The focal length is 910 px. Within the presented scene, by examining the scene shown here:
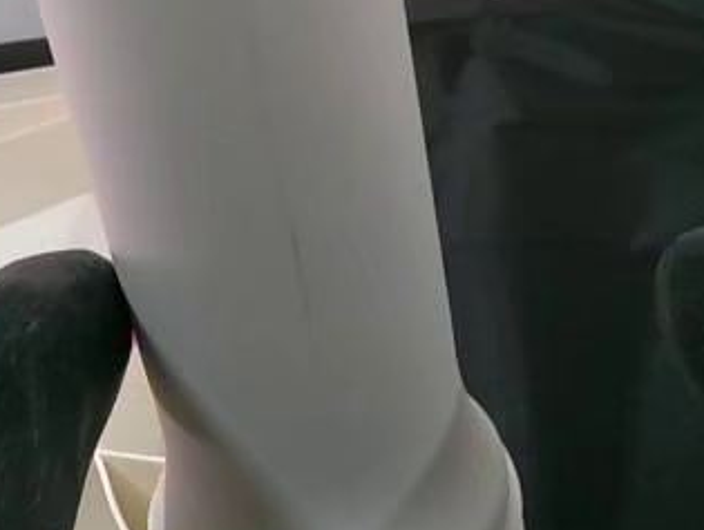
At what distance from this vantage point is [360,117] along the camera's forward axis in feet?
0.257

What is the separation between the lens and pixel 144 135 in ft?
0.252

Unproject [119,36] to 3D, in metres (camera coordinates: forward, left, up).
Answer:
(0.073, 0.019, 0.019)

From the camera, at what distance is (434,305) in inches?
3.66

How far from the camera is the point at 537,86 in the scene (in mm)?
413

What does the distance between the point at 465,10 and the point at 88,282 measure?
1.634 feet

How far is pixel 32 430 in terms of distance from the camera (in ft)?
0.253

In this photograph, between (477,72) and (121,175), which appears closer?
(121,175)

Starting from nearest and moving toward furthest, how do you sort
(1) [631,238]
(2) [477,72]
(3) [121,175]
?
(3) [121,175] → (1) [631,238] → (2) [477,72]

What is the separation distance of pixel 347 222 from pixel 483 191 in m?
0.248

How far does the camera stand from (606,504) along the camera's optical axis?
7.24 inches

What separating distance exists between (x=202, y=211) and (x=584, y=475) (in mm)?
140

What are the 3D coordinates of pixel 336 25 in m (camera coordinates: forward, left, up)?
(0.074, 0.001, 0.020)

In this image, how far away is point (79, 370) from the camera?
0.087m

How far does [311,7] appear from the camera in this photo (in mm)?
72

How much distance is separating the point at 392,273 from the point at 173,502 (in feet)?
0.121

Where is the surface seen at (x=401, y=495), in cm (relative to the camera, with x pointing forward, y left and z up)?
(9.3, -0.5, -2.3)

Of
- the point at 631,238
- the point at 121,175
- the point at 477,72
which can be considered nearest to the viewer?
the point at 121,175

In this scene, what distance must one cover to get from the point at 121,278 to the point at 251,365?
0.67 inches

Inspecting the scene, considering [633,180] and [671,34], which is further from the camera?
[671,34]

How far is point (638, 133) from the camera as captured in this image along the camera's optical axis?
0.353m

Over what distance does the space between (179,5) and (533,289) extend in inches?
8.08

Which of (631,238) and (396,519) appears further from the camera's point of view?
(631,238)
